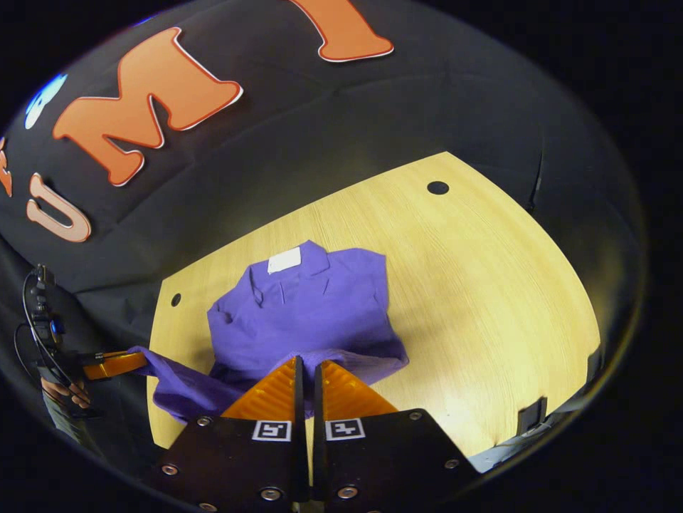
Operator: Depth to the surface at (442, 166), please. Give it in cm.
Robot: 57.1 centimetres
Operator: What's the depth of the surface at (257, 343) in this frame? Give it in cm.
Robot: 35.3 centimetres
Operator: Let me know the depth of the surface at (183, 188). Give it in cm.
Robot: 40.5 centimetres
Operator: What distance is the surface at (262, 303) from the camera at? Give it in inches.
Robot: 17.0 inches
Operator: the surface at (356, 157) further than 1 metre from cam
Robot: No
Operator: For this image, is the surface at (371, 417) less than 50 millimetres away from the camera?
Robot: No
